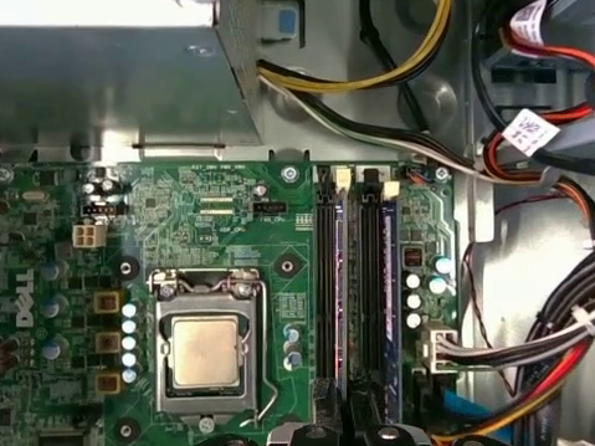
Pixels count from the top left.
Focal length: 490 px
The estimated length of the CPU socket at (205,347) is 6.6 cm.
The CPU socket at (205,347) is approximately 4.5 cm in width.
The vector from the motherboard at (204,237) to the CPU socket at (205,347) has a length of 5.0 cm.
